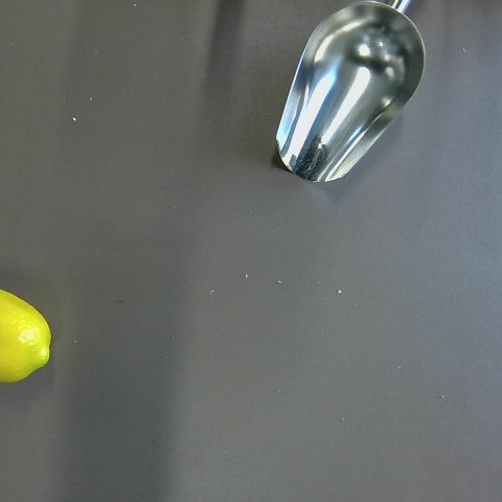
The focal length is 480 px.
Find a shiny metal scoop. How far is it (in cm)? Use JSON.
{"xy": [359, 73], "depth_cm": 39.4}
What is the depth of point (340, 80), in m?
0.39
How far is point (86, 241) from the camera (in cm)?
41.1
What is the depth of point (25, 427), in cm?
40.0
